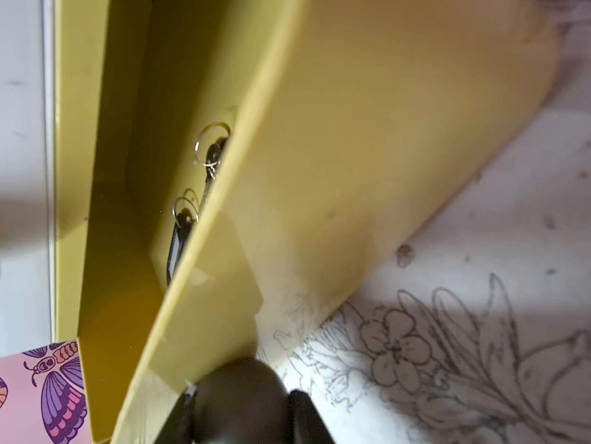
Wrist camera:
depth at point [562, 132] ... 0.07 m.
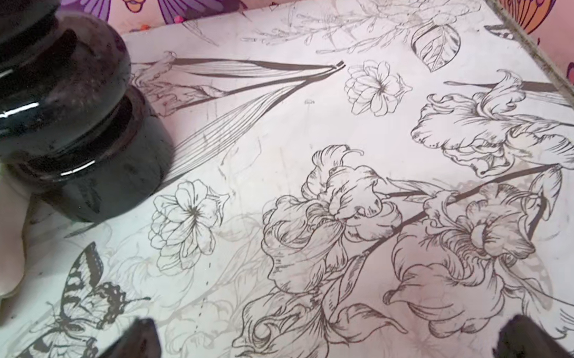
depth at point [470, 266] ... 0.21 m.
